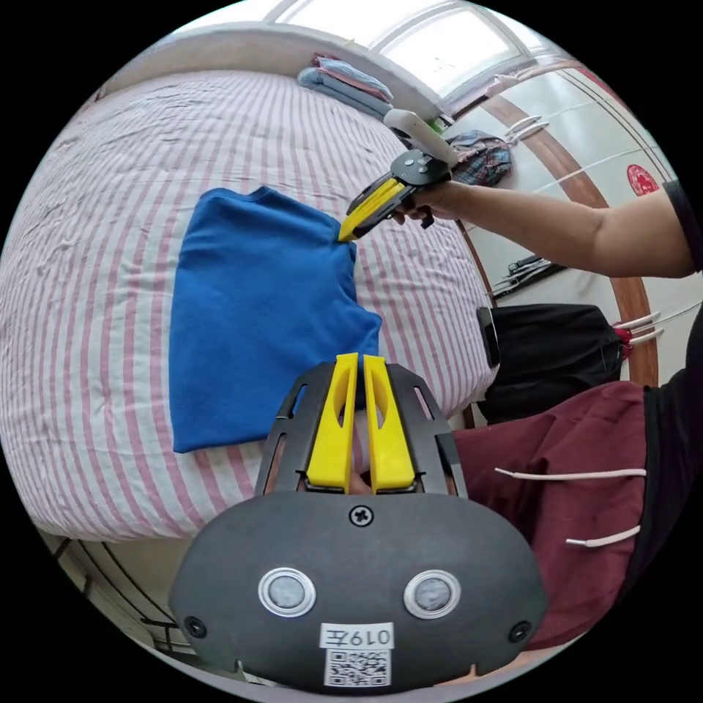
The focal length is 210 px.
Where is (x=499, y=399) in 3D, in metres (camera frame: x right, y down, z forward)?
(0.968, 0.283, 1.157)

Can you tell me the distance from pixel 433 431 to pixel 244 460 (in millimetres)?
220

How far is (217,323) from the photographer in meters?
0.208

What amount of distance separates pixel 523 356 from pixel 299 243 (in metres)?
1.349

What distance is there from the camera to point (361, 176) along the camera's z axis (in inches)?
18.52

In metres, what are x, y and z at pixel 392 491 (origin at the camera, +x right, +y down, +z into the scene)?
(0.013, 0.046, 0.061)

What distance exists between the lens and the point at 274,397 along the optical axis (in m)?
0.223

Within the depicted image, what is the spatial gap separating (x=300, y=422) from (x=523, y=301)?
1574mm

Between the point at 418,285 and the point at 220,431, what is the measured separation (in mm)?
472

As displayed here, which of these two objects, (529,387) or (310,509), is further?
(529,387)

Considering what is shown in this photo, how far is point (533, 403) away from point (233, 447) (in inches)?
58.47

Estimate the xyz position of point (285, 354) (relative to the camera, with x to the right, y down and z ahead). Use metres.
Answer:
(-0.084, -0.003, 0.243)

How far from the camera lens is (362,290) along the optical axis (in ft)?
1.207

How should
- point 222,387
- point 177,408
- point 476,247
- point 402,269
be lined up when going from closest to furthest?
point 177,408
point 222,387
point 402,269
point 476,247

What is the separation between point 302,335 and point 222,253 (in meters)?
0.163

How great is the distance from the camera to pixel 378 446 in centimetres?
7.2

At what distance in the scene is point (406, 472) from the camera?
0.206ft

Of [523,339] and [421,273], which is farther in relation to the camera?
[523,339]

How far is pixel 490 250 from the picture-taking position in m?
1.223

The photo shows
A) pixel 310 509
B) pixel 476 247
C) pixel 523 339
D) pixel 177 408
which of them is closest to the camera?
pixel 310 509

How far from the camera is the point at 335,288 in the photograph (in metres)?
0.297

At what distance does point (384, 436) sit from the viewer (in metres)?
0.076

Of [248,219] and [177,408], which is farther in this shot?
[248,219]
